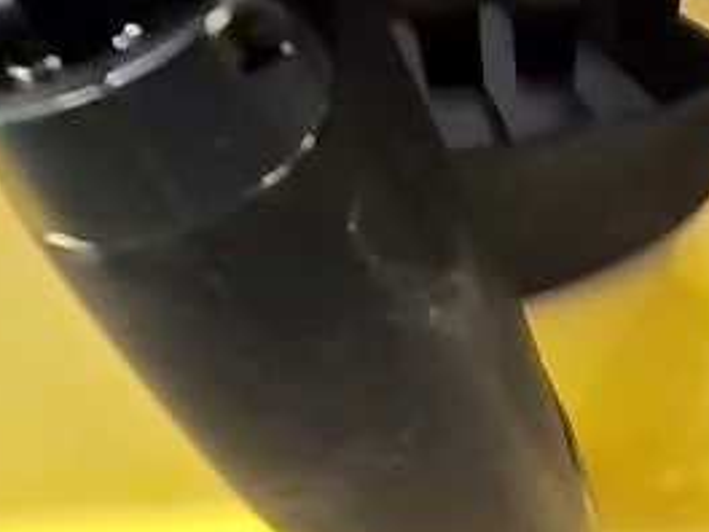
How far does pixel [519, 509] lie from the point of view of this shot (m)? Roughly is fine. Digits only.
0.08
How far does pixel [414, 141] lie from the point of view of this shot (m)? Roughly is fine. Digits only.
0.06
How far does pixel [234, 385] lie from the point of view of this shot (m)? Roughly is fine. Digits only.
0.06
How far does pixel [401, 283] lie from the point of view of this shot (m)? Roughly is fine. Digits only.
0.06
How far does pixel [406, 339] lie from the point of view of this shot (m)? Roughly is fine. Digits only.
0.07
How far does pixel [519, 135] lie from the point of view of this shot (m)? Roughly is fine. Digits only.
0.13
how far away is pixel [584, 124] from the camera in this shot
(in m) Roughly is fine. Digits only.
0.13
